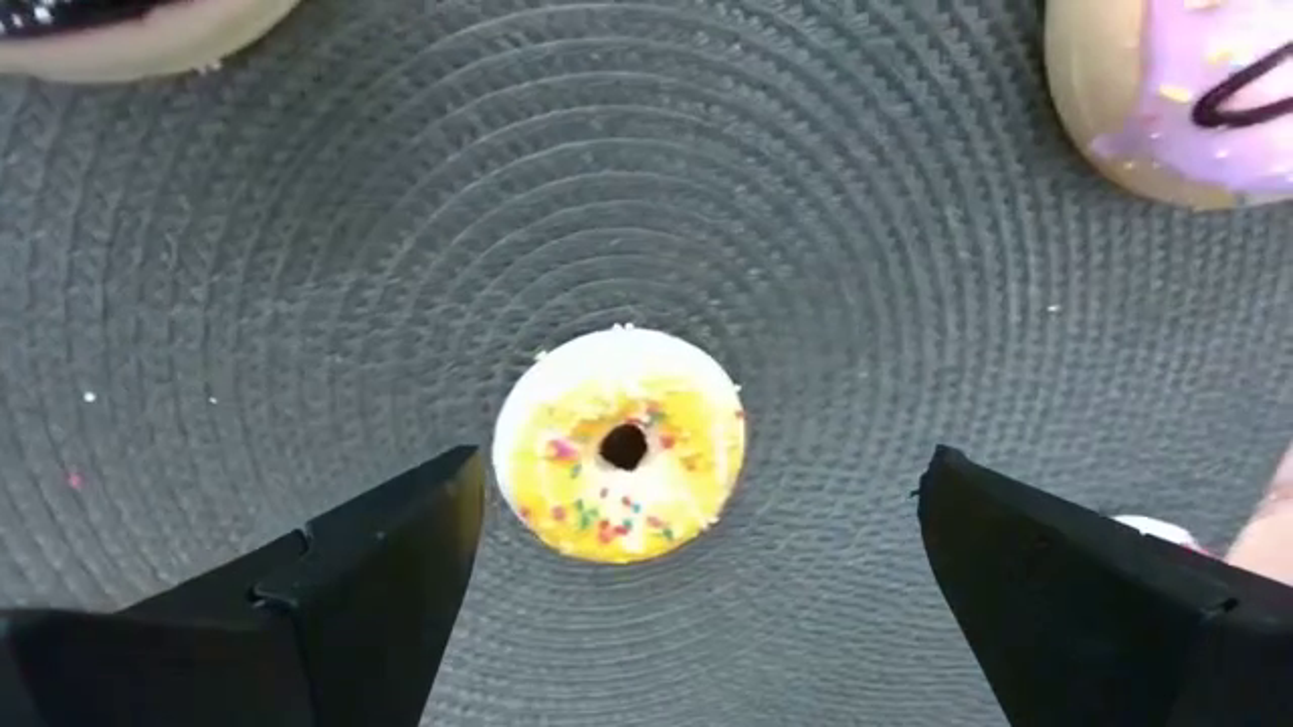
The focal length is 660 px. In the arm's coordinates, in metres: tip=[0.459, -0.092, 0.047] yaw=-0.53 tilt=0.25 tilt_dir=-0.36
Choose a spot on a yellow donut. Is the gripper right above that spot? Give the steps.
Yellow donut: pixel (619, 445)
Where the gripper would land: (692, 456)
Error right in the picture ≈ -0.012 m
Error up in the picture ≈ 0.001 m
Picture right, in the arm's axes = (cos(yaw), sin(yaw)) = (cos(-0.53), sin(-0.53)) = (0.863, -0.506)
Picture up, in the arm's axes = (-sin(yaw), cos(yaw)) = (0.506, 0.863)
Move = error right · picture right + error up · picture up = -0.012 · (0.863, -0.506) + 0.001 · (0.506, 0.863) = (-0.010, 0.007) m
Target = tip + move = (0.459, -0.092) + (-0.010, 0.007) = (0.449, -0.085) m
Distance to move = √((-0.010)² + 0.007²) = 0.012 m
Lined up (within 0.02 m)? 0.012 < 0.02, so yes
